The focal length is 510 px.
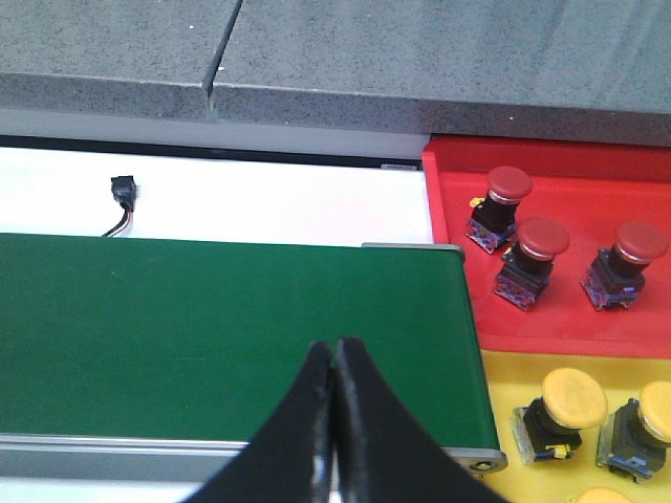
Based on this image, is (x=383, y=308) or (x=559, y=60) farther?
(x=559, y=60)

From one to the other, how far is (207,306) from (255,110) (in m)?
0.23

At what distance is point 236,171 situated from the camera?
54.6 centimetres

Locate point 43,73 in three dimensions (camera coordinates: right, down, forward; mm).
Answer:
(-267, -153, 483)

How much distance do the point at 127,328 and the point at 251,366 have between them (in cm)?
8.6

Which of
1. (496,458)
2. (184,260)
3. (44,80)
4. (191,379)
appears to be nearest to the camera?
(496,458)

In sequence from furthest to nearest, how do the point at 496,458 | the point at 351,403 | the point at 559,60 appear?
the point at 559,60
the point at 496,458
the point at 351,403

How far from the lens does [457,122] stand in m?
0.50

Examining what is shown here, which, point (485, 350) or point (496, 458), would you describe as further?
point (485, 350)

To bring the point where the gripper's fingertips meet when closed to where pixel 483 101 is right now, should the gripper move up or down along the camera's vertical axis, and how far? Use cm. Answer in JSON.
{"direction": "up", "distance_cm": 16.1}

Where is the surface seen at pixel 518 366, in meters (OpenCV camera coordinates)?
(0.138, 0.094, 0.385)

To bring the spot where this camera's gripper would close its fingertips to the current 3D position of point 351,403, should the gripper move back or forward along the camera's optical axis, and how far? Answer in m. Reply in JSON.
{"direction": "back", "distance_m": 0.032}

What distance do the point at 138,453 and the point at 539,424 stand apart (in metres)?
0.24

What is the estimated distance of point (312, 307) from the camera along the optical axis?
0.35 meters

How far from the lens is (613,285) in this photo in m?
0.42

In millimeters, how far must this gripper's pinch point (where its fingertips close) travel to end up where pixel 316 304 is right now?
240

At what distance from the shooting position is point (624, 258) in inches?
15.81

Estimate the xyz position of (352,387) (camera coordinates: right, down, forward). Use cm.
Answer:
(0.4, 2.6, 8.9)

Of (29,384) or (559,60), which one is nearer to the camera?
(29,384)

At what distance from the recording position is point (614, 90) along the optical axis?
1.652 feet

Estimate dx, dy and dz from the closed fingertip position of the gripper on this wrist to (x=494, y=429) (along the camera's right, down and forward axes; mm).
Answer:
(92, 79, 187)

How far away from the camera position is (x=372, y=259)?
15.07 inches

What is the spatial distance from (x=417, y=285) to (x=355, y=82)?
22.6 centimetres

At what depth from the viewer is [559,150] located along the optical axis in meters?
0.53

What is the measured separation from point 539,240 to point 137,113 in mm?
387

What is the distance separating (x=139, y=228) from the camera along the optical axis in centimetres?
48.5

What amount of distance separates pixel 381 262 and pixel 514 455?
0.524 feet
